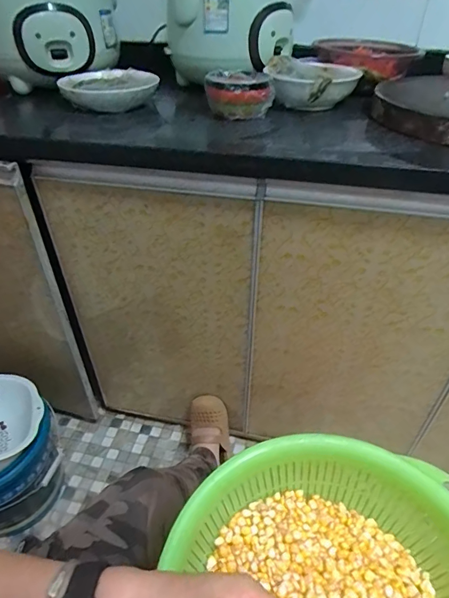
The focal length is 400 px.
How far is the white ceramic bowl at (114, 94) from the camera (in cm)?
77.7
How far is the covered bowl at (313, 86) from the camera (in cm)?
71.3
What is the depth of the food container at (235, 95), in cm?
68.4
